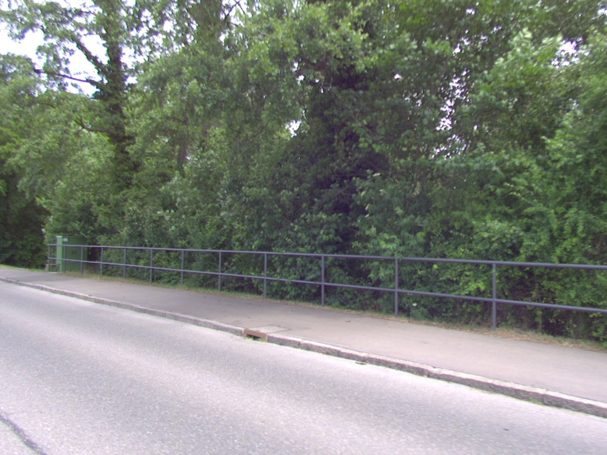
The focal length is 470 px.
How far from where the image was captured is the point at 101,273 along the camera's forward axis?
20.0m

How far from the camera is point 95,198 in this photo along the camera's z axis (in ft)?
74.2

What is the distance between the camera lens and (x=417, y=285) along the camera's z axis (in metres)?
8.98

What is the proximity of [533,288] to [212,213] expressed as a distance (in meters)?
11.1

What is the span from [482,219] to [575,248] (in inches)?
64.2

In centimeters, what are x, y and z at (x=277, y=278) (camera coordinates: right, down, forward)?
(-61, 124, 1180)

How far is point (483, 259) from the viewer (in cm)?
774

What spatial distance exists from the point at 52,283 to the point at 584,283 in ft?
53.4

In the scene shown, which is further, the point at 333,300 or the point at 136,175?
the point at 136,175

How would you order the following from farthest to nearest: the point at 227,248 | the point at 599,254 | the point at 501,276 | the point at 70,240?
1. the point at 70,240
2. the point at 227,248
3. the point at 501,276
4. the point at 599,254

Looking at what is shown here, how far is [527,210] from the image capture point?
25.5 ft

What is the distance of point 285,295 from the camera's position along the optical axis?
11.6 metres

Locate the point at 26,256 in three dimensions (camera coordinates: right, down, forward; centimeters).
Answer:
(-1789, 182, 3213)

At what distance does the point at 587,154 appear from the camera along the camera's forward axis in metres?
6.50

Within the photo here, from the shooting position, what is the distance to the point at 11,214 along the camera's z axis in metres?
29.8

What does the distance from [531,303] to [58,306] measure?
10.4 m

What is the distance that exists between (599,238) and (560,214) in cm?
86

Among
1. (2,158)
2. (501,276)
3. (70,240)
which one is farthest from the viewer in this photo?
(2,158)

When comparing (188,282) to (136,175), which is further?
(136,175)

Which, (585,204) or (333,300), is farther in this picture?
(333,300)

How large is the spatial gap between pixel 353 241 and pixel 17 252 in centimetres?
2847

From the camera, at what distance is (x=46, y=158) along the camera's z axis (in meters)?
16.8

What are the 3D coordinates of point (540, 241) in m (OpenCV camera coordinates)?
(3.77, 0.22, 7.18)
